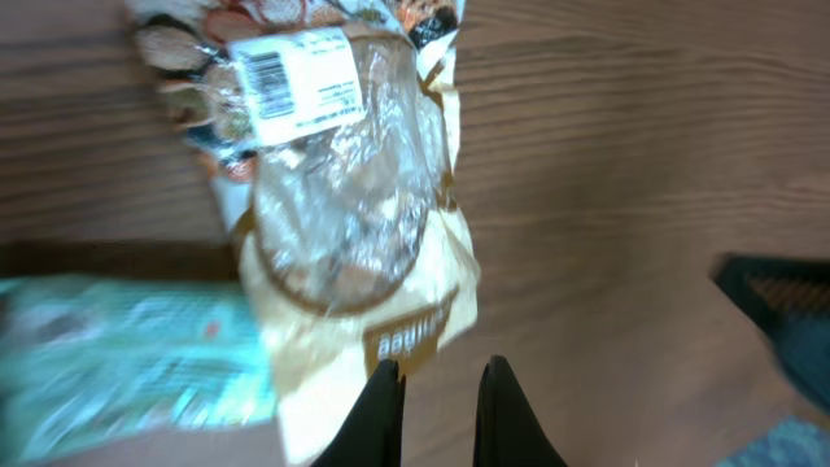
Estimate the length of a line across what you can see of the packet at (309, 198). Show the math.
Real size ≈ 12.7 cm
Edges: (229, 228), (458, 144)
Apparent size = √((458 − 229)² + (228 − 144)²) = 244 px
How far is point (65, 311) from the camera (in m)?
0.167
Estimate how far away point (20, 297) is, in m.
0.162
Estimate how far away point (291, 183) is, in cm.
18.4
